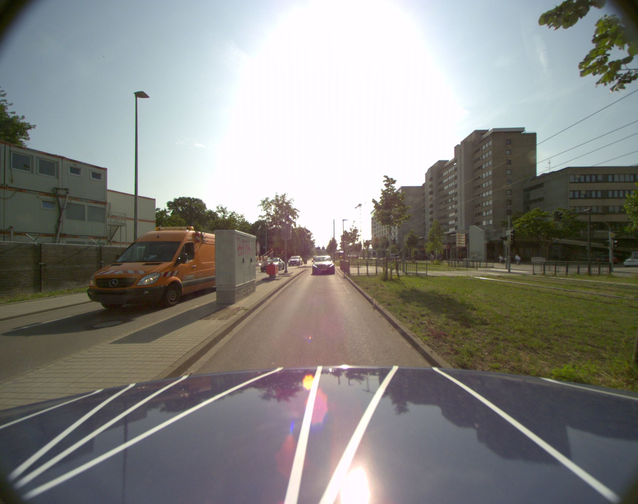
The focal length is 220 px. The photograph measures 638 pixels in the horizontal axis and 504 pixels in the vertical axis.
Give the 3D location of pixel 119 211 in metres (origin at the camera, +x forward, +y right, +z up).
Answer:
(24.77, -22.14, 4.79)

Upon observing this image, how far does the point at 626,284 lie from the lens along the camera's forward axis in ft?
35.4

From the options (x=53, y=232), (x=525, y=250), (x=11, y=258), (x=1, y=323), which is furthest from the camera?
(x=525, y=250)

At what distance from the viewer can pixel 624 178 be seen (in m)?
50.0

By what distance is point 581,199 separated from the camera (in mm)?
49992

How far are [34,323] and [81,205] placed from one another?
52.7 feet

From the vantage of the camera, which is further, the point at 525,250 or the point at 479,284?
the point at 525,250

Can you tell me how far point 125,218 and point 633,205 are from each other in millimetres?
41077

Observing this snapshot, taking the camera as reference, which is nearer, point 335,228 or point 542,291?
point 542,291

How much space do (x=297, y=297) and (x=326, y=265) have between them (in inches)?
381

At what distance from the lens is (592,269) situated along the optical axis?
15190mm

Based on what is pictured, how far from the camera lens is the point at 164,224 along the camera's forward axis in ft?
157

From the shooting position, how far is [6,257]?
823 centimetres

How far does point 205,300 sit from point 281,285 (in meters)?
3.83

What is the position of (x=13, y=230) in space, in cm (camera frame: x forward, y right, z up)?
(1413, -1934, 150)

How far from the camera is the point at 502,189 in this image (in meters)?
61.5

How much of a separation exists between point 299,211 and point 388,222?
63530mm

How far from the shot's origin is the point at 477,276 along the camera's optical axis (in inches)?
584

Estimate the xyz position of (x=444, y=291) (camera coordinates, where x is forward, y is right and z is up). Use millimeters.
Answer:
(9058, 5008, -1508)

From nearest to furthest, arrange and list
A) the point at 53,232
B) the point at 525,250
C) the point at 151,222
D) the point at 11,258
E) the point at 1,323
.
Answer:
the point at 1,323, the point at 11,258, the point at 53,232, the point at 151,222, the point at 525,250

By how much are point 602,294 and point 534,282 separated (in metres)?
3.99

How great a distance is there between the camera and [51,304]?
25.8 feet

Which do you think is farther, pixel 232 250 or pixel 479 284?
pixel 479 284
